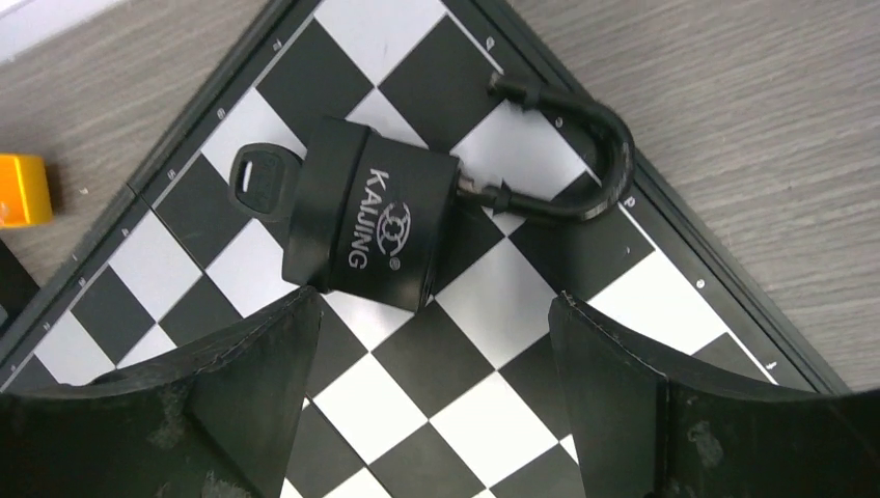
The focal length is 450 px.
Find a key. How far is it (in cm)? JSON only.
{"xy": [264, 175], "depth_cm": 17.1}
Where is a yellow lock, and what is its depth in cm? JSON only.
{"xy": [26, 206], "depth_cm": 19.8}
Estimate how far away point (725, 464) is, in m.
0.06
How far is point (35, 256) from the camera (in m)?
0.23
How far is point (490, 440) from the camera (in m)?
0.17
